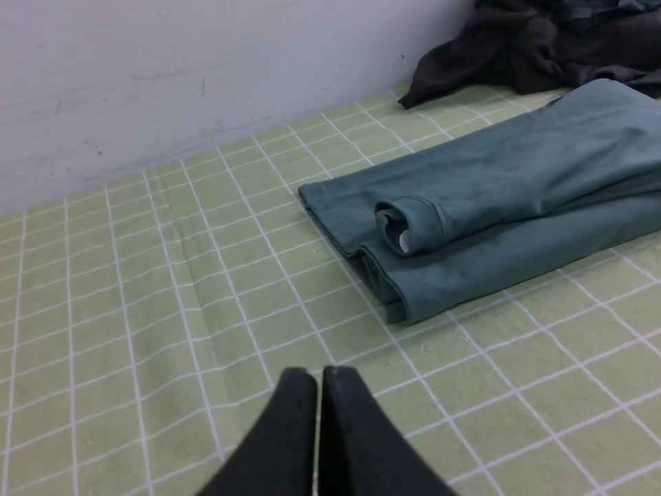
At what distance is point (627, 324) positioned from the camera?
442 mm

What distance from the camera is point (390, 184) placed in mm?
630

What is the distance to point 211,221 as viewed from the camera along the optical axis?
64.4 centimetres

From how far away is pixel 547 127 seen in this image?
613mm

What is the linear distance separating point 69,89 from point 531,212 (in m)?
0.53

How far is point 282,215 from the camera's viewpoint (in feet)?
2.07

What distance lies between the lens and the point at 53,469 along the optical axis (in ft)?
1.36

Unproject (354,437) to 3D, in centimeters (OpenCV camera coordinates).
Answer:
(0.3, 2.7, 8.7)

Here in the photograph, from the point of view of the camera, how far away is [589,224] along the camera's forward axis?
487 mm

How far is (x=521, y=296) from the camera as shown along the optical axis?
0.48m

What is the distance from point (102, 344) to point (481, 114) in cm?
49.1

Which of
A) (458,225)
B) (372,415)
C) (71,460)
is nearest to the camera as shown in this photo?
(372,415)

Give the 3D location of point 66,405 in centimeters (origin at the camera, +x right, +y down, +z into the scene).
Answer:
(-19.9, 11.9, 46.2)

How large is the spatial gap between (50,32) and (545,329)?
584mm

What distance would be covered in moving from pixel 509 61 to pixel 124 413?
0.59m

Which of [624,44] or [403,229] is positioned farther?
[624,44]

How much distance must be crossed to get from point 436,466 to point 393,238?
185 millimetres

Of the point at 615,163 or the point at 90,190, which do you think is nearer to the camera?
the point at 615,163

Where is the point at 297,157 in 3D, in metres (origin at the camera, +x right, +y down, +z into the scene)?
(-0.039, -0.107, 0.732)

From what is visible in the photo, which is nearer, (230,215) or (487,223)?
(487,223)

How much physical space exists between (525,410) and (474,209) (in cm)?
15.6

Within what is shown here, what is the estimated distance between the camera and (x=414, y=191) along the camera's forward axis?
23.72 inches

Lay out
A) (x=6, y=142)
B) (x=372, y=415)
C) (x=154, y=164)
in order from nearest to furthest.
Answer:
(x=372, y=415)
(x=6, y=142)
(x=154, y=164)
